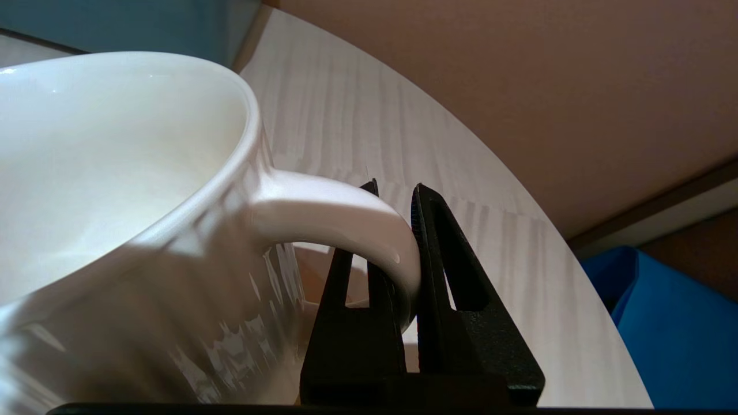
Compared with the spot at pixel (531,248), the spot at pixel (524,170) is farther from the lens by 197 mm.
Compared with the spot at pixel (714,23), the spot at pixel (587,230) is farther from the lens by 264 mm.
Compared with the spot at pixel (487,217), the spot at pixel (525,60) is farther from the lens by 70 mm.
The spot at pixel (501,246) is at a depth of 220 mm.
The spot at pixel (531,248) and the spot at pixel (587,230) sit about 356 mm from each other.
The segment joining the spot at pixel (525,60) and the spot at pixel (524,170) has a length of 153 mm.
